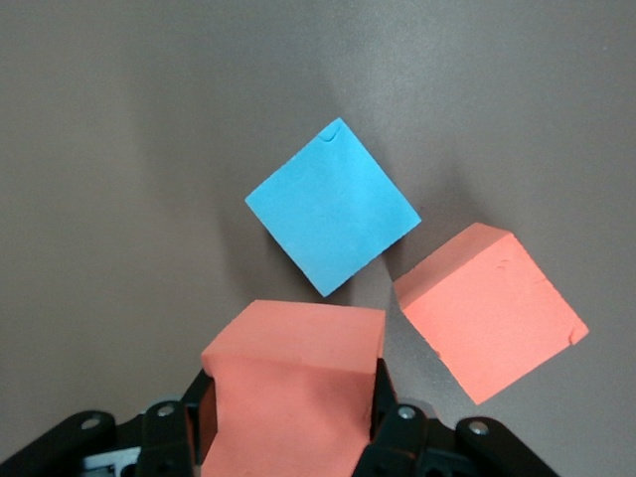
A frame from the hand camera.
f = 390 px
### Where in the image do you see an orange block, and how far from the camera (in m)?
(294, 388), 0.127 m

### Is a light blue block in the frame? (yes/no)
Yes

